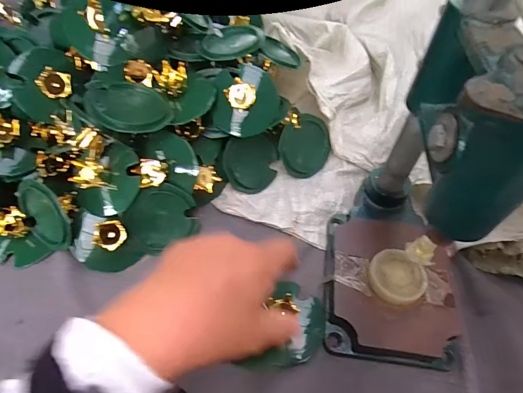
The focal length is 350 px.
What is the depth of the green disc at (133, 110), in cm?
33.4
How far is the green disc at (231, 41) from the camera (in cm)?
40.4
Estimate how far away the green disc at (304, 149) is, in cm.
43.6
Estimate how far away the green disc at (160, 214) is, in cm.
35.9
